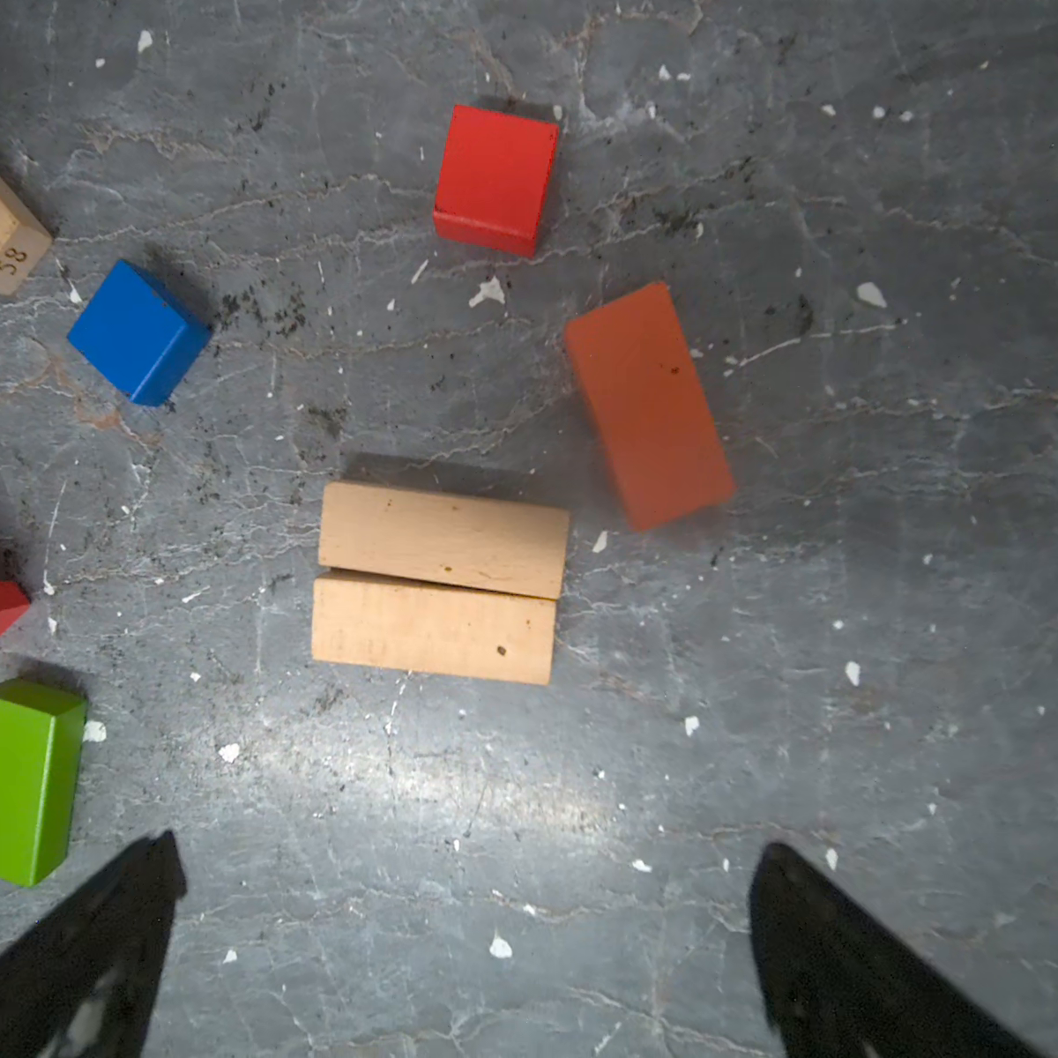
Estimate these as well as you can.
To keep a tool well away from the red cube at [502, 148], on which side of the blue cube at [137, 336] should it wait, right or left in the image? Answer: left
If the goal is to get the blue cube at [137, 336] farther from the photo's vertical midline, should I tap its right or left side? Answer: right
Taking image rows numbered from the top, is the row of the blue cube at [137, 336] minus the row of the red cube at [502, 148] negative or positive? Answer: positive
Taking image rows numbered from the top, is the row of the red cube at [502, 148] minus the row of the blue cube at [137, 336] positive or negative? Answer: negative
